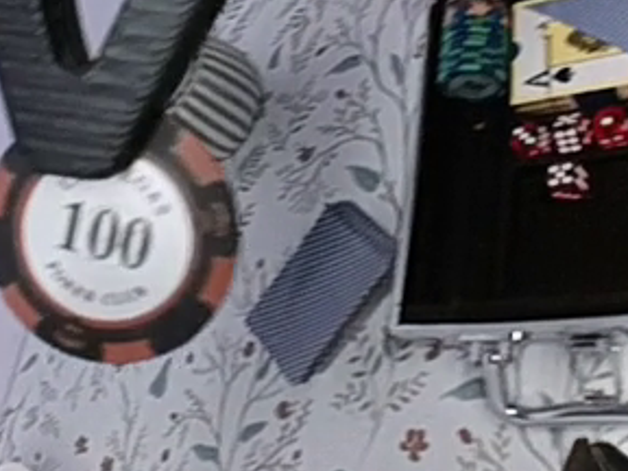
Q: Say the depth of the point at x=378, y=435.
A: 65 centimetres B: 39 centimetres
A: B
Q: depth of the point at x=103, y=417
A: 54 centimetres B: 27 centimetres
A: A
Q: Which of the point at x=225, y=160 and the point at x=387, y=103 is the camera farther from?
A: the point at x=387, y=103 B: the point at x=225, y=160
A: B
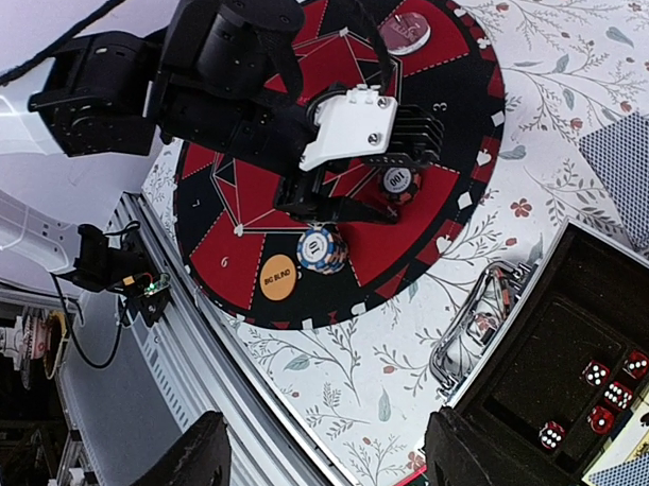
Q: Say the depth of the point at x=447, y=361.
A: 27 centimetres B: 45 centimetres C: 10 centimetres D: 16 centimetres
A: A
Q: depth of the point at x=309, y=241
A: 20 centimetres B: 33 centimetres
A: B
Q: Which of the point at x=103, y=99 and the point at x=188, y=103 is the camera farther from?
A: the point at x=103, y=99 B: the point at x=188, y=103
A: B
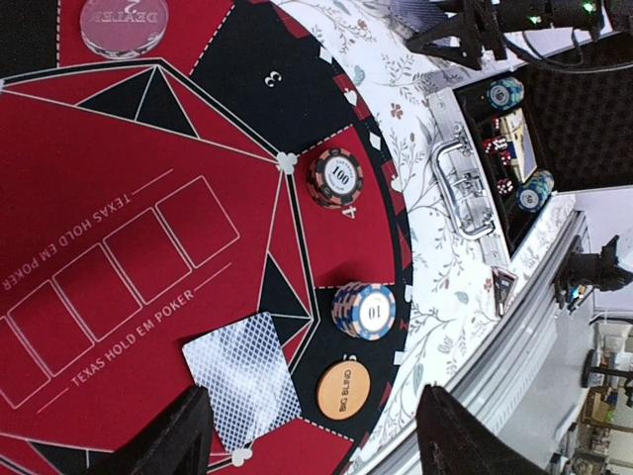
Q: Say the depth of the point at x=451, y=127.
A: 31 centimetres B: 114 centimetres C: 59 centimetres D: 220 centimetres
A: A
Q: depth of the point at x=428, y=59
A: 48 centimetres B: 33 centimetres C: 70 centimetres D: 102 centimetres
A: B
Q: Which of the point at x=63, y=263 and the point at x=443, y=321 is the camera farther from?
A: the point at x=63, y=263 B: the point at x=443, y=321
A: B
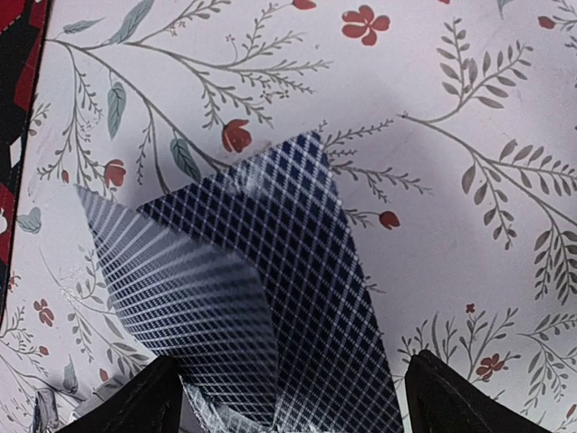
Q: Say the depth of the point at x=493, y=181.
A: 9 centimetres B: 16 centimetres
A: A
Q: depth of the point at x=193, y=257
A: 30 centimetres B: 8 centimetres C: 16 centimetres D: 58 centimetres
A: B
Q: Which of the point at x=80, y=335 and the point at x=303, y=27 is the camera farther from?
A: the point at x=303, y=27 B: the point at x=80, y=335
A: B
